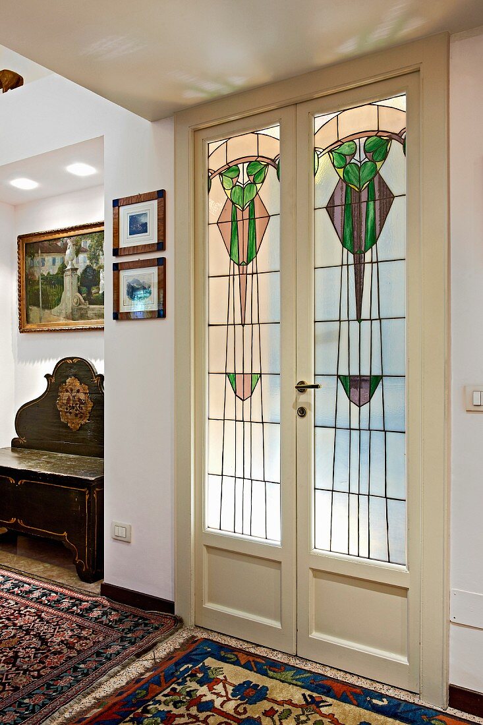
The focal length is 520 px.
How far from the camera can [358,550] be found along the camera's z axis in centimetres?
215

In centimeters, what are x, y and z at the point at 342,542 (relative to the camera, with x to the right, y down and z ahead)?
(43, 76, 218)

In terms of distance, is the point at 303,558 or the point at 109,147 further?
the point at 109,147

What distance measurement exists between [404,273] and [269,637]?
168 centimetres

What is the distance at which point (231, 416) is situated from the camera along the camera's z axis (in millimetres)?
2465

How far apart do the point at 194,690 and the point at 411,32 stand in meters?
2.62

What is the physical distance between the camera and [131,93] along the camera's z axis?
93.4 inches

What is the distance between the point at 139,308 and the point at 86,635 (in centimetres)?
159

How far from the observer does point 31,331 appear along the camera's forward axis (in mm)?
4000

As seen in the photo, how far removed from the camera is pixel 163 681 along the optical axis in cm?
205

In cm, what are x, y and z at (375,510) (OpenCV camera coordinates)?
(55, 60, 212)

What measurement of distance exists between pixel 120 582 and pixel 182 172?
2.15 m

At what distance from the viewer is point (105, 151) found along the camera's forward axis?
2.79 metres

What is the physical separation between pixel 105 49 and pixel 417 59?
1201 mm

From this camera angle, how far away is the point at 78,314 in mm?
3758

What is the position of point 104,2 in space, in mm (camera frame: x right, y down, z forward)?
(-467, -1226, 1764)

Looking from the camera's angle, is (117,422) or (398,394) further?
(117,422)

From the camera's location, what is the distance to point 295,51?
204 centimetres

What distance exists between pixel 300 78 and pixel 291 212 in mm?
559

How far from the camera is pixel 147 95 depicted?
239cm

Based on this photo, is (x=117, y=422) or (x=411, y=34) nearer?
(x=411, y=34)
